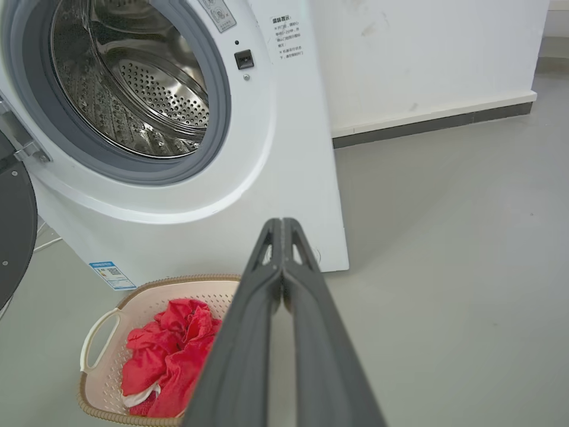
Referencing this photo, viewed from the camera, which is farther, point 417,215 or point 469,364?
point 417,215

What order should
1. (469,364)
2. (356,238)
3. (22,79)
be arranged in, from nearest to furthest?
(22,79) → (469,364) → (356,238)

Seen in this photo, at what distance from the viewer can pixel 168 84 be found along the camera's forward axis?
79.1 centimetres

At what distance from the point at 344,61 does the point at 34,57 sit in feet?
2.62

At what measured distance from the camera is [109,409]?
460mm

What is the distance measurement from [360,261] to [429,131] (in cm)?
63.9

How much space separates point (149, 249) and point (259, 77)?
0.44 meters

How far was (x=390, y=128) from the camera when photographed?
1.06 metres

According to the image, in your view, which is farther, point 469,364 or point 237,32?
point 469,364

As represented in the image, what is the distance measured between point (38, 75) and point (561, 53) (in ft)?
5.81

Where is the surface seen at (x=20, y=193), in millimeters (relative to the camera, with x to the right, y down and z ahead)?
(-456, -34, 481)

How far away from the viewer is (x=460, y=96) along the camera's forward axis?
972 mm

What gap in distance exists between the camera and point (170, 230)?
23.37 inches

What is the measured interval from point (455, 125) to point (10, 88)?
1.21 metres

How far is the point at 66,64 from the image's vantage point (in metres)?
0.62

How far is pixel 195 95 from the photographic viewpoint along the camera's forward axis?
0.81 metres

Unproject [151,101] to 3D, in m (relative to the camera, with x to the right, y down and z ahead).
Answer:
(-0.384, -0.323, 0.826)

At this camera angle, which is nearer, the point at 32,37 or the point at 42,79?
the point at 32,37

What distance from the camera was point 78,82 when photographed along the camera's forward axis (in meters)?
0.68

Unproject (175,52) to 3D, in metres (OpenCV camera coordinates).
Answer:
(-0.281, -0.415, 0.738)

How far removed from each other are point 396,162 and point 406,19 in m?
0.42

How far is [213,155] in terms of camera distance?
1.635 ft

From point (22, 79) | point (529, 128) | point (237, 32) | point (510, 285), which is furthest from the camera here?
point (529, 128)
